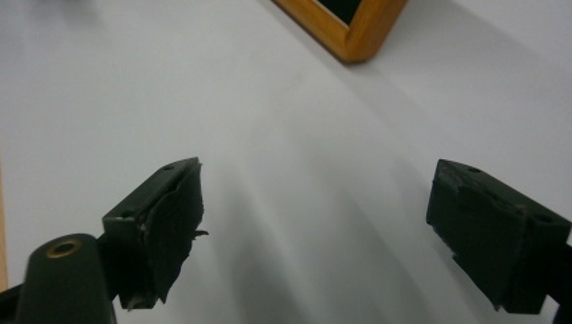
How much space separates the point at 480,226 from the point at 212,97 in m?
0.139

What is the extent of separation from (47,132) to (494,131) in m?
0.233

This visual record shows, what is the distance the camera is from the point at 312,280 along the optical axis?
0.114 m

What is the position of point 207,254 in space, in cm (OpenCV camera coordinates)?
(-3.2, 3.8, 12.0)

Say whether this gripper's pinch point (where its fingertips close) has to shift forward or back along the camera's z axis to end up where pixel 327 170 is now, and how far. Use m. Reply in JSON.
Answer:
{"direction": "forward", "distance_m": 0.027}

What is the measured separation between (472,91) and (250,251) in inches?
5.84

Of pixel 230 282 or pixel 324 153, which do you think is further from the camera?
pixel 324 153

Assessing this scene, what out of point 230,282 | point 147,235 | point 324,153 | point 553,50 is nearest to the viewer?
point 147,235

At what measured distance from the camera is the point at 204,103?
0.534 ft

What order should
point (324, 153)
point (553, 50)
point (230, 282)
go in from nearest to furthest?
point (230, 282)
point (324, 153)
point (553, 50)

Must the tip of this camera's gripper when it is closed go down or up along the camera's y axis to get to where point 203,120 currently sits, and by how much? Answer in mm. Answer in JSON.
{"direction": "up", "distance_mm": 28}

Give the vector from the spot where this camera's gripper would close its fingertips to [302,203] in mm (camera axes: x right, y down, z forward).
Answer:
(-1, 12, 18)

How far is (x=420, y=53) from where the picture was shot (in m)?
0.181

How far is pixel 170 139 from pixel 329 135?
0.082 m

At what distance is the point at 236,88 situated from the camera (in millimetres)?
168

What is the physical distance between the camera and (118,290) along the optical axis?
66 mm

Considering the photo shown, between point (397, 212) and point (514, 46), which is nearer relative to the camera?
point (397, 212)

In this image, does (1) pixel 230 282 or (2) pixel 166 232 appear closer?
(2) pixel 166 232

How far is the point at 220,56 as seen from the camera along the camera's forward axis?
183mm

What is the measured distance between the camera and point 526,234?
0.062 metres

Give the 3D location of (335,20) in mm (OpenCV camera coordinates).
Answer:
(28, -79, 164)

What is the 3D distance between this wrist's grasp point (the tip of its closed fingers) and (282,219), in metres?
0.026

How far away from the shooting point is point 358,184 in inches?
5.31

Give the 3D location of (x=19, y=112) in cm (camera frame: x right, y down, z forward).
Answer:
(-14.8, -2.7, 16.2)

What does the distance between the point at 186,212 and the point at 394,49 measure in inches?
6.39

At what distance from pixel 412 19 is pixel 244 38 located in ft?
0.374

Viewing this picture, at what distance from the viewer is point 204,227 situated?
12.6 cm
